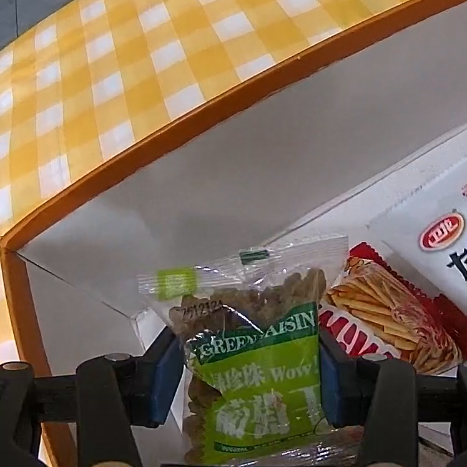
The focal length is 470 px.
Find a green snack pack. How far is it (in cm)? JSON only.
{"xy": [243, 313], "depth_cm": 13.0}
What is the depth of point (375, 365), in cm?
10.1
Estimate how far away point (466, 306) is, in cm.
15.8
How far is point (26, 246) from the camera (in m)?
0.165
